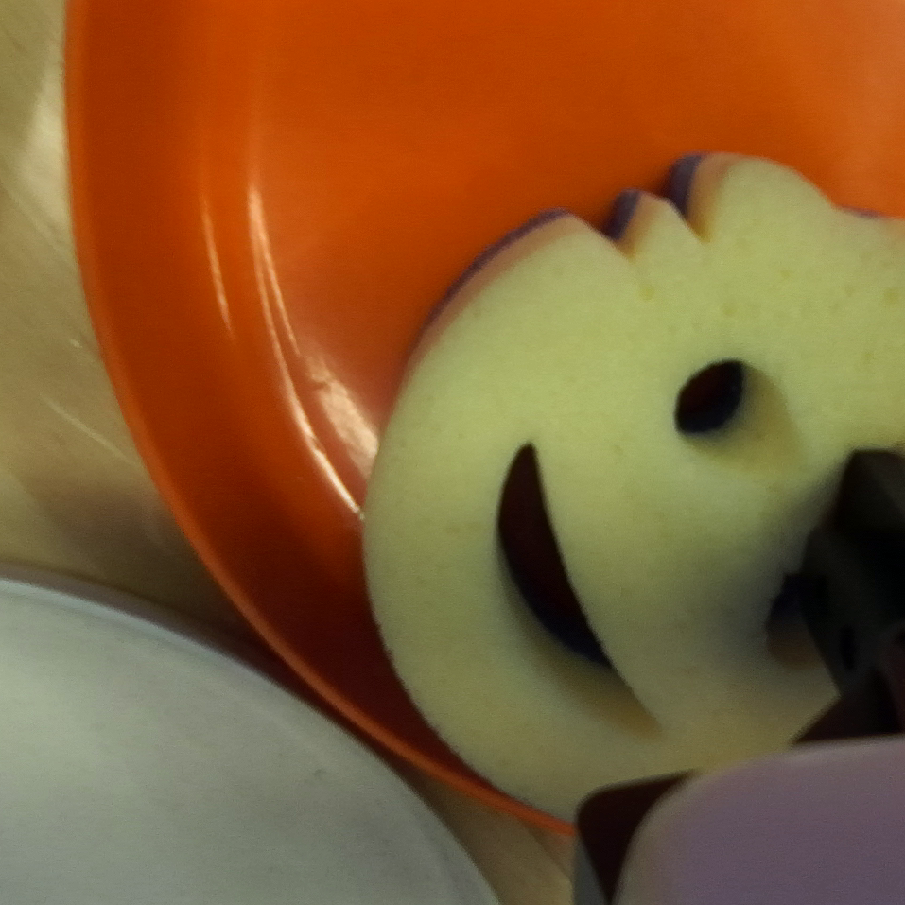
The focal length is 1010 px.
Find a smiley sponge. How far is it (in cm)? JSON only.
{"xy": [665, 367], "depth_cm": 14.6}
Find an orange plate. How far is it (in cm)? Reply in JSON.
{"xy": [318, 143], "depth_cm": 16.4}
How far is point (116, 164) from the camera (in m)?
0.15
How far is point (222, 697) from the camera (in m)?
0.20
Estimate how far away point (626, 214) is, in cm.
15.7
